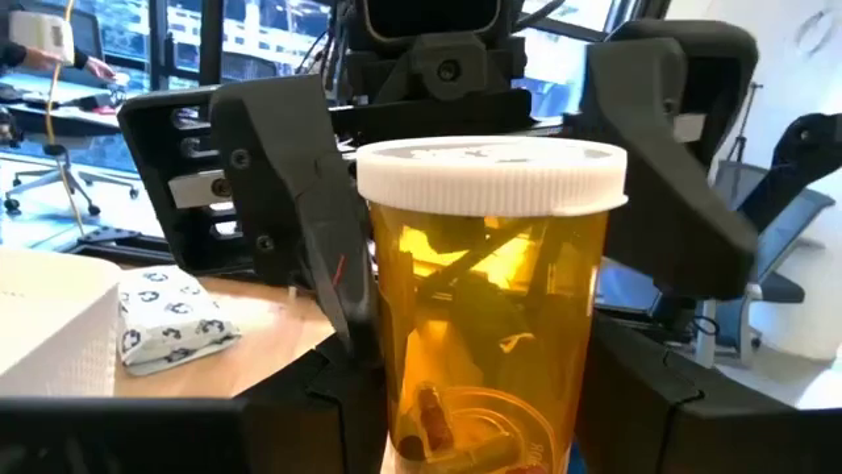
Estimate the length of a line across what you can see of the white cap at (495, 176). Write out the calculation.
Physical span ≈ 4.5 cm
Edge pixels: (358, 176), (624, 176)
Span in pixels = 624 − 358 = 266 px
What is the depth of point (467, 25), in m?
0.14
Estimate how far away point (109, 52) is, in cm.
274.6
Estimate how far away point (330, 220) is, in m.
0.10
